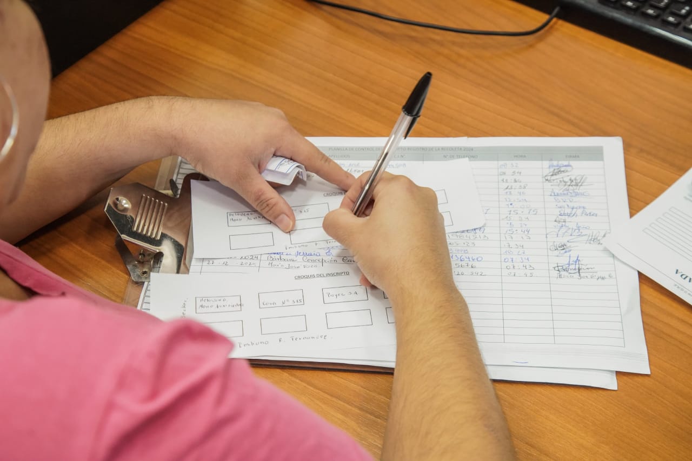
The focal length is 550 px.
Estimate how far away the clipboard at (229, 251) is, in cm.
68.5
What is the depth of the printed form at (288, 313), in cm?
63.7
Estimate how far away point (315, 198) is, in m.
0.711
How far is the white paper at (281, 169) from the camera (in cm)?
69.6
